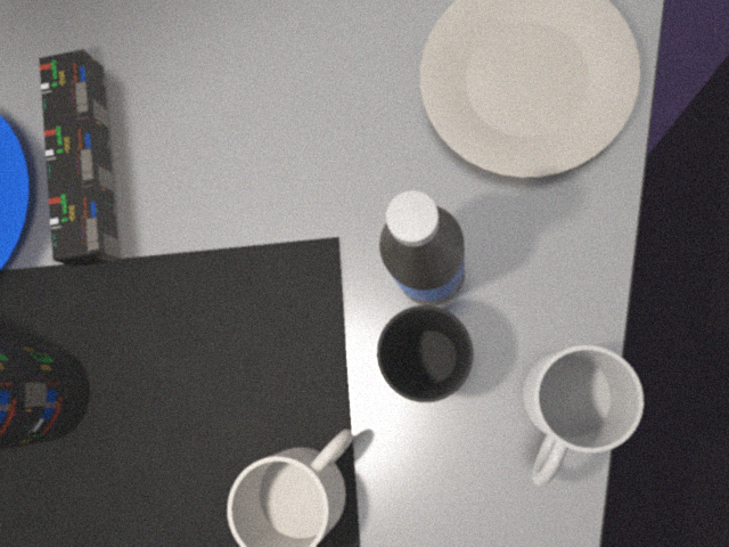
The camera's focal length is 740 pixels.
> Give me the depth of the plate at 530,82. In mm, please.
669 mm
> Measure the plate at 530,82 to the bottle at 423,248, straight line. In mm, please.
282 mm
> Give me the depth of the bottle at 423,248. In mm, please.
462 mm
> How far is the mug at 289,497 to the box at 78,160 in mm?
356 mm
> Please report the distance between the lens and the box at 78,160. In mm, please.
675 mm
